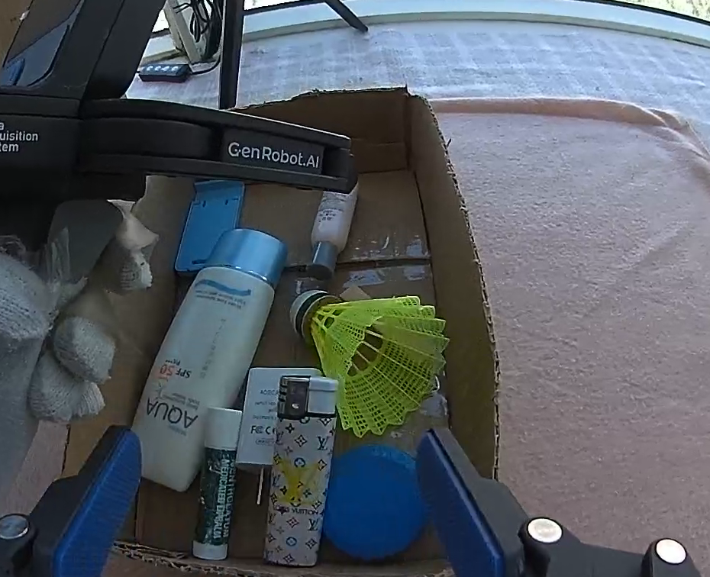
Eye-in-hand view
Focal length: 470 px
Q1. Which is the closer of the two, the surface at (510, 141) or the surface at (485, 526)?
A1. Of the surface at (510, 141) and the surface at (485, 526), nearest the camera position is the surface at (485, 526).

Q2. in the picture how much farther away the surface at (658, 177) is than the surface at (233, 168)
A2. The front-to-back separation from the surface at (233, 168) back to the surface at (658, 177) is 18.0 cm.

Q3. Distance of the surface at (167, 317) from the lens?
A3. The distance from the camera to the surface at (167, 317) comes out to 26.3 cm.

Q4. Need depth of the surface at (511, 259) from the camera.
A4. The estimated depth of the surface at (511, 259) from the camera is 27.6 cm.

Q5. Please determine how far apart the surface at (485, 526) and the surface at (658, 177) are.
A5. The surface at (658, 177) lies at a distance from the surface at (485, 526) of about 34.1 cm.

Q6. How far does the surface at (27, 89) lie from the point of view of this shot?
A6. Along the camera's viewing axis, the surface at (27, 89) is 8.5 cm out.

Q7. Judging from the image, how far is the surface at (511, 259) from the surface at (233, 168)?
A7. A straight line from the surface at (511, 259) to the surface at (233, 168) would be 19.8 cm long.

